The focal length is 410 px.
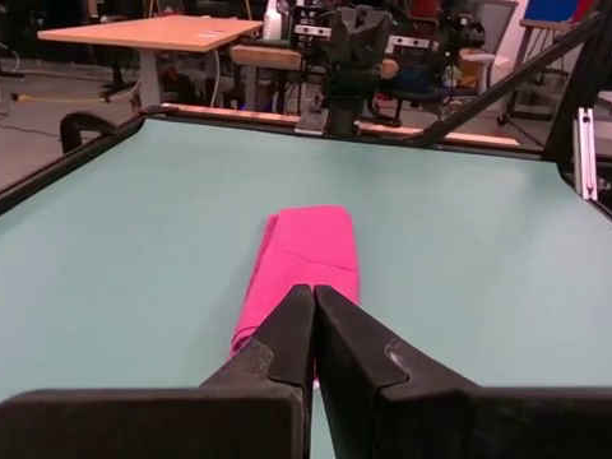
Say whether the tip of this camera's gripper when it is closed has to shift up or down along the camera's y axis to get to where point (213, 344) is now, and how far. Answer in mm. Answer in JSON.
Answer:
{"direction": "down", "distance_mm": 63}

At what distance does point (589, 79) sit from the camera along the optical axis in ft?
2.306

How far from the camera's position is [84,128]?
24.47 inches

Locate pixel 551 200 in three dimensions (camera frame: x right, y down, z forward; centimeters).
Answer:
(35.4, -4.1, 62.3)

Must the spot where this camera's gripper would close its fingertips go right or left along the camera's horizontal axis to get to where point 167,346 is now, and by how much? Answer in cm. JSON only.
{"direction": "left", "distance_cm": 10.1}

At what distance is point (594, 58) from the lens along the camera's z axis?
0.689m

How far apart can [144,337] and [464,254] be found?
33.4 centimetres

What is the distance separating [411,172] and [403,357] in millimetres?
626

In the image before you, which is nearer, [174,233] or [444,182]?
[174,233]

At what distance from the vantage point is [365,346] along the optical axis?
72 millimetres

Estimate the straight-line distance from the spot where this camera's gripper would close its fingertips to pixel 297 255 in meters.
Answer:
0.252

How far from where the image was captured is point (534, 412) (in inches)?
1.46

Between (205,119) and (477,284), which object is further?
(205,119)

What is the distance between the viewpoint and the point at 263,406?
0.035 metres

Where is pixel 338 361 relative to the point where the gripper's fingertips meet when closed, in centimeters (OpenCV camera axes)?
(0.5, 0.5, -3.1)

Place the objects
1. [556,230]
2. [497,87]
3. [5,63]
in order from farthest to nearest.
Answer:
[5,63] → [497,87] → [556,230]

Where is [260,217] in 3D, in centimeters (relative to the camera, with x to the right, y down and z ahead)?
(-5.4, -1.4, 48.6)

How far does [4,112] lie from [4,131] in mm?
398

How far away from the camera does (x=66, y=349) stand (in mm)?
272

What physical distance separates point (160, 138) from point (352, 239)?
45.3cm

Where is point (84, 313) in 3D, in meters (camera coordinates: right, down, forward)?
(-0.173, 0.065, 0.308)

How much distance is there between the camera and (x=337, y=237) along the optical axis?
1.313 ft

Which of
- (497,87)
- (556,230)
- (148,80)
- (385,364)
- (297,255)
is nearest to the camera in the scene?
(385,364)

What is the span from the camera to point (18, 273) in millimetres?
341

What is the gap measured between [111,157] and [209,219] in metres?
0.253

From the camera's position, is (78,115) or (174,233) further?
(78,115)

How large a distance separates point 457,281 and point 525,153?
51.0 cm
